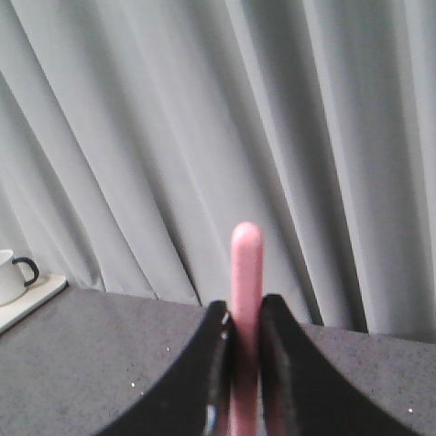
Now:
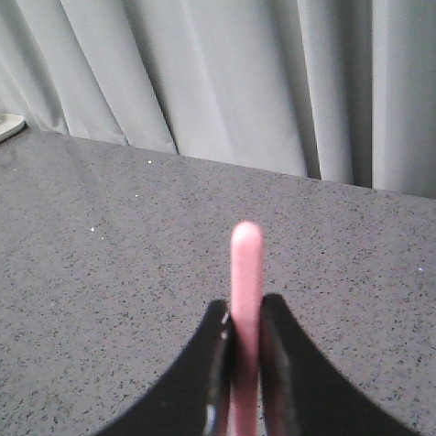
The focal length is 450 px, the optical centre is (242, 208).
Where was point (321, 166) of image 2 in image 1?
[322, 314]
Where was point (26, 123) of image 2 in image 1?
[67, 282]
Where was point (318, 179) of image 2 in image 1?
[321, 326]
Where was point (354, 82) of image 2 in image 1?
[339, 249]
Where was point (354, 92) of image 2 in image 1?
[339, 256]
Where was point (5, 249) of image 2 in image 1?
[59, 409]
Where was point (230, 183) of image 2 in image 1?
hidden
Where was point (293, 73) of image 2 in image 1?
[290, 244]
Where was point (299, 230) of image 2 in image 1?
hidden
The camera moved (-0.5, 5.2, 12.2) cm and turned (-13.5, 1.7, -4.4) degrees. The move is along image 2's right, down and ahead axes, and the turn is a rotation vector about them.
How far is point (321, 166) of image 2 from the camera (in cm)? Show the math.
In image 1: (322, 314)
Lens distortion: small
Without the rotation = (322, 314) rotated by (13.5, -1.7, 4.4) degrees = (302, 211)
Parallax in y = 211 - 166 = 45 px
Pixels from centre = 211 - 208 = 3 px
Depth = (focal length * move down - pixels from centre * move ahead) / parallax = (450 * 5.2 - 3 * 12.2) / 45 = (2340 - 36.6) / 45 = 2303.4 / 45 = 51.2 cm
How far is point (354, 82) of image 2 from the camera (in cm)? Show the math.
In image 1: (339, 249)
Lens distortion: small
Without the rotation = (339, 249) rotated by (13.5, -1.7, 4.4) degrees = (326, 149)
Parallax in y = 149 - 82 = 67 px
Pixels from centre = 149 - 208 = -59 px
Depth = (focal length * move down - pixels from centre * move ahead) / parallax = (450 * 5.2 - (-59) * 12.2) / 67 = (2340 - (-719.8)) / 67 = 3059.8 / 67 = 45.7 cm
